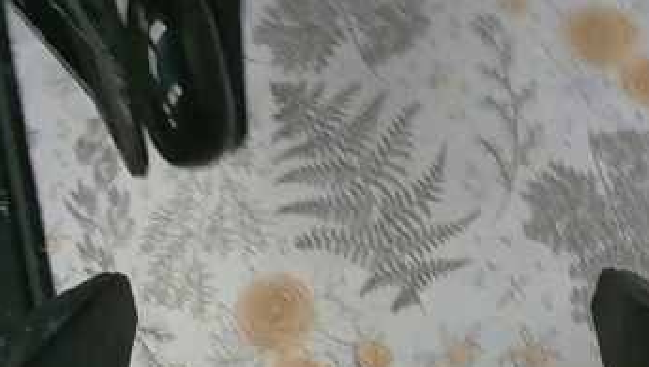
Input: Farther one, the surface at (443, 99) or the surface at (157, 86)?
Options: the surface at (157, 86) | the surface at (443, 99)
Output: the surface at (443, 99)
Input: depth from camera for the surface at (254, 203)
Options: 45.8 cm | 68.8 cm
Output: 45.8 cm
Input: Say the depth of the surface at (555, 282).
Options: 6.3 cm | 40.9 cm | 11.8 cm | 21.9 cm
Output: 40.9 cm
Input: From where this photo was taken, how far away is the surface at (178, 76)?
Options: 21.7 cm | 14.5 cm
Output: 21.7 cm
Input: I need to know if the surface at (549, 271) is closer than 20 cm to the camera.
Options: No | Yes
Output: No
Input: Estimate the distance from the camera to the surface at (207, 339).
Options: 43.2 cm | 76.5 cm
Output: 43.2 cm
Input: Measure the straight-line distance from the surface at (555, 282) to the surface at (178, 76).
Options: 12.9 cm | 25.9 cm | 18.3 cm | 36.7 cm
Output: 25.9 cm
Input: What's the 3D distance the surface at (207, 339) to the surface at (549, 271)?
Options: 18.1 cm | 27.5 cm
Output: 18.1 cm
